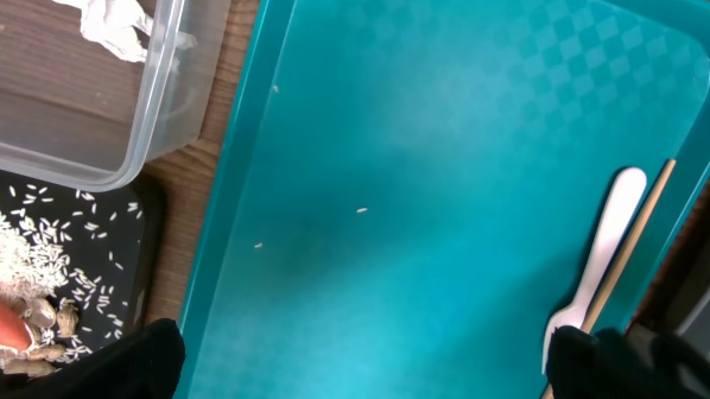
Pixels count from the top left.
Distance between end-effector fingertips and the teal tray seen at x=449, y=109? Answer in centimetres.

approx. 18.9 centimetres

